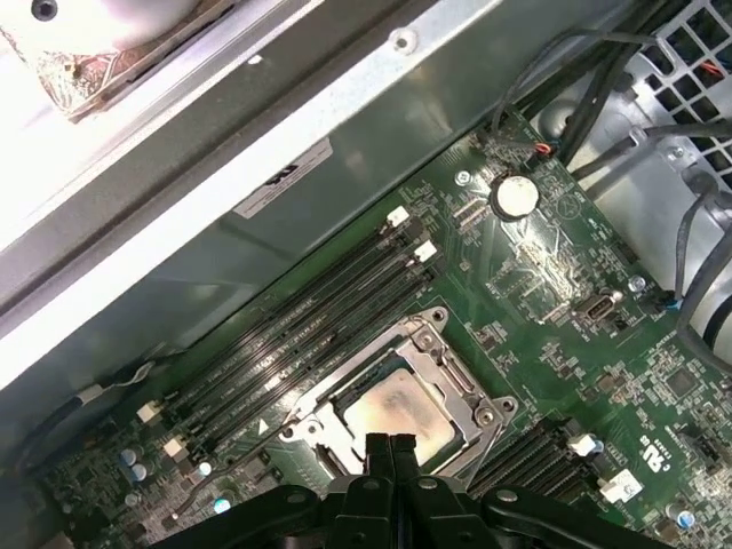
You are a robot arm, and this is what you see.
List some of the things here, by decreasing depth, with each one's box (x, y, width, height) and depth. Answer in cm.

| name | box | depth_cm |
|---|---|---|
| black cable | [516, 2, 133, 118] | 24.1 |
| black cable | [556, 0, 130, 165] | 23.4 |
| black cable | [674, 181, 44, 121] | 23.1 |
| black cable | [702, 294, 30, 56] | 22.7 |
| green motherboard | [40, 114, 692, 434] | 22.4 |
| black cable | [170, 421, 127, 99] | 22.3 |
| metal cpu socket | [283, 308, 234, 169] | 21.5 |
| black cable | [571, 121, 161, 60] | 20.9 |
| black cable | [492, 29, 165, 105] | 18.9 |
| black cable | [677, 231, 55, 145] | 17.4 |
| black cable | [14, 396, 71, 79] | 16.8 |

